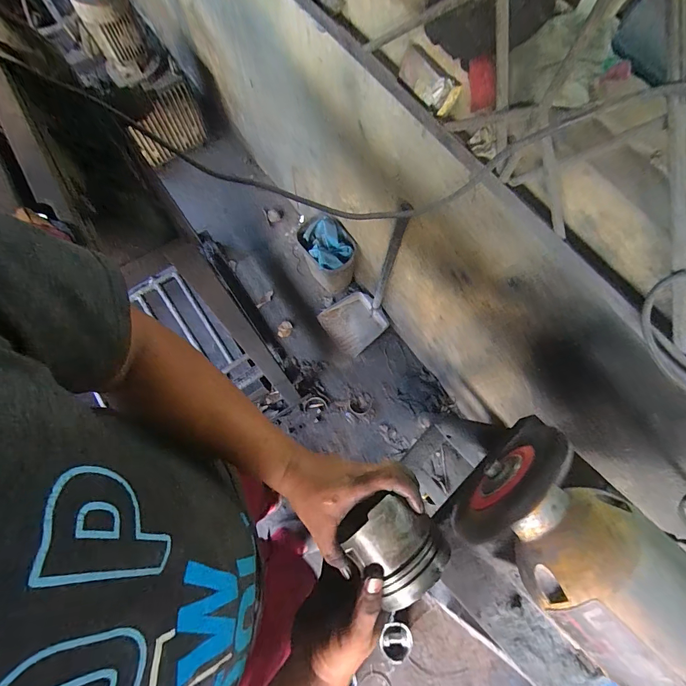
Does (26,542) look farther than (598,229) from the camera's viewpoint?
No

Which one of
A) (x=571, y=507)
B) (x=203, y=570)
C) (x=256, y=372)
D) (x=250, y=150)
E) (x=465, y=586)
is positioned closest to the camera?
(x=203, y=570)

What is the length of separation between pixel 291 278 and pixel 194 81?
1134 mm

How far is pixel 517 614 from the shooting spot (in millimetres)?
458

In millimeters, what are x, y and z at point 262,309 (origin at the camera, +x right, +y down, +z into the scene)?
(-324, -136, 1462)

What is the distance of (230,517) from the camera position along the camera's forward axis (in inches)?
14.07

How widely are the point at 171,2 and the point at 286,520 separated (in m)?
2.025

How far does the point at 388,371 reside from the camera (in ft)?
4.539

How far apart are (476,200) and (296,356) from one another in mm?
919

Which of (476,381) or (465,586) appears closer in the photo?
(465,586)

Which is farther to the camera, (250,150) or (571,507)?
(250,150)

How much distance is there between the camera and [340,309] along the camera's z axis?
1.443 metres

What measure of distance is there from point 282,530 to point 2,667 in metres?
1.012

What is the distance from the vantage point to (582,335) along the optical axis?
668mm

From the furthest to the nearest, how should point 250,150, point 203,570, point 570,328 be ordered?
point 250,150, point 570,328, point 203,570

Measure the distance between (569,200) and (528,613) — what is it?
54.6cm

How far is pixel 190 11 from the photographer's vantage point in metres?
1.294

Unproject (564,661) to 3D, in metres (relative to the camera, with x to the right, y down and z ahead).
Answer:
(0.265, 0.380, 0.435)

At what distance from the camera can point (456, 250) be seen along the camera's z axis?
2.684 feet

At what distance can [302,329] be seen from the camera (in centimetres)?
144.9

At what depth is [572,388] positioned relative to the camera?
77.0 cm

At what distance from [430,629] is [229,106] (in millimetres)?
2130

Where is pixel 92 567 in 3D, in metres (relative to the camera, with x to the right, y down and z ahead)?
(-0.121, 0.108, 0.176)
